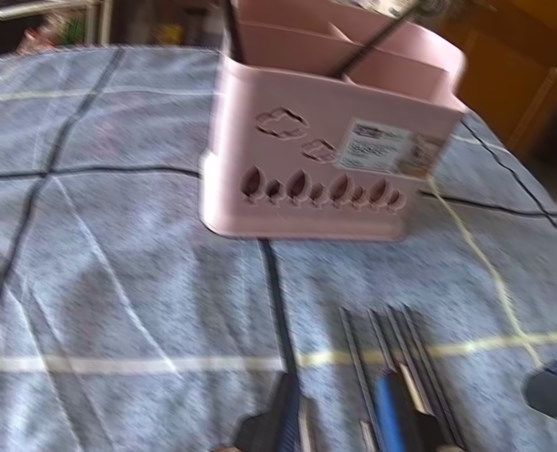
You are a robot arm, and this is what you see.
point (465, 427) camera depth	17 cm
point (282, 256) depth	23 cm
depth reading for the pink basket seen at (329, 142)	21 cm
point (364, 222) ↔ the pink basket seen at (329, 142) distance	7 cm
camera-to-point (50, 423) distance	13 cm
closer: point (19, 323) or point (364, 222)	Point (19, 323)
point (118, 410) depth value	15 cm
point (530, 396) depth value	13 cm
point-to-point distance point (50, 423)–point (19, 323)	6 cm
